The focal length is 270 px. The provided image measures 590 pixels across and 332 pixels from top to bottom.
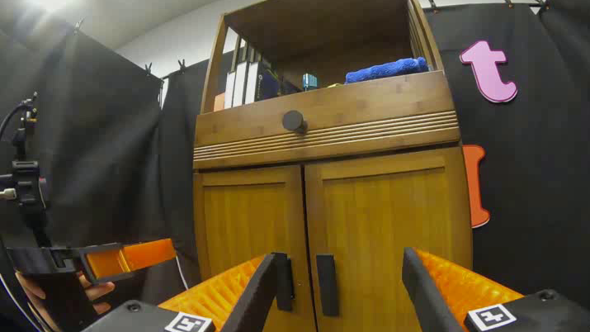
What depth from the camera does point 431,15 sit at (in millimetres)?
892

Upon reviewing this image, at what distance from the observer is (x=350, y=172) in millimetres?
483

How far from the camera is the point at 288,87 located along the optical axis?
3.020 ft

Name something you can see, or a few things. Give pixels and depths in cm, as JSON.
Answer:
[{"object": "cabinet", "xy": [379, 208], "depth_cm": 45.0}]

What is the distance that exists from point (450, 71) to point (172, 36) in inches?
77.47

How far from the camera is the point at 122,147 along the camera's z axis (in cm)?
105.8

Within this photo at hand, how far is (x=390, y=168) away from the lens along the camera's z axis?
0.45 meters

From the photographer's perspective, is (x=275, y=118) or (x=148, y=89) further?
(x=148, y=89)

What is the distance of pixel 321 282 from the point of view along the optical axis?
0.46 meters

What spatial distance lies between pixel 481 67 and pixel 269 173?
0.93 metres

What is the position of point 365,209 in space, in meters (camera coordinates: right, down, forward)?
(0.124, 0.091, 0.461)

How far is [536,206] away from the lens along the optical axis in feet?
2.14

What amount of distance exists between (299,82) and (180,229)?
0.94 m

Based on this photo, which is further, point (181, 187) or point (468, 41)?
point (181, 187)

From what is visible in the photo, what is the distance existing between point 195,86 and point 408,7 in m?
1.08

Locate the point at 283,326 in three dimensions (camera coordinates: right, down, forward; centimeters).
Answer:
(-4.3, 43.3, 52.2)

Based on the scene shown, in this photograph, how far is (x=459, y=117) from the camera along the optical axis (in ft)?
2.70

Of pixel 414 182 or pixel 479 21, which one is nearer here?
pixel 414 182
